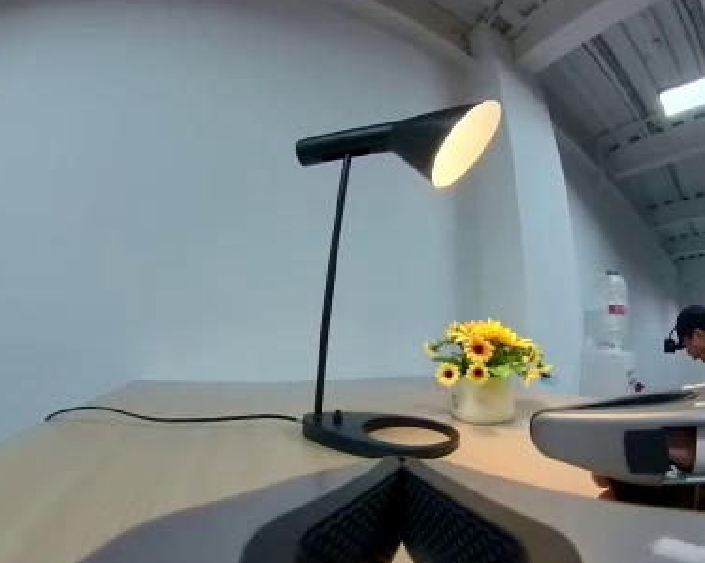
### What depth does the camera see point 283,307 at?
881 millimetres.

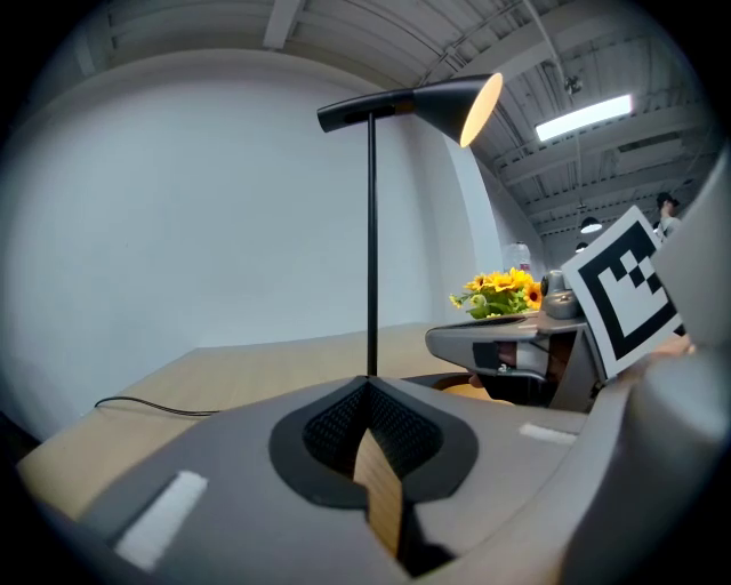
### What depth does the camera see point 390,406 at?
78 millimetres.

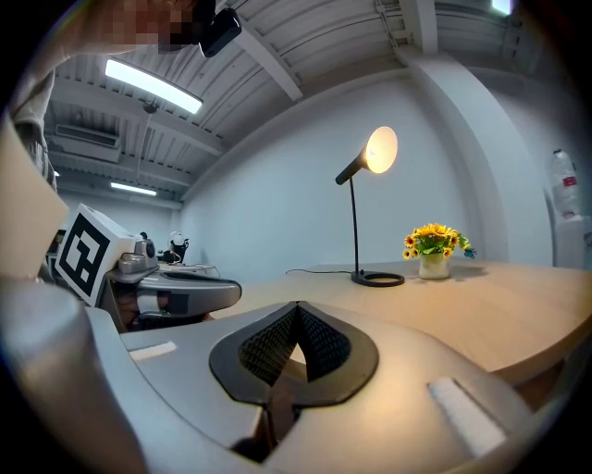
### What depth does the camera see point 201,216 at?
2635 millimetres.

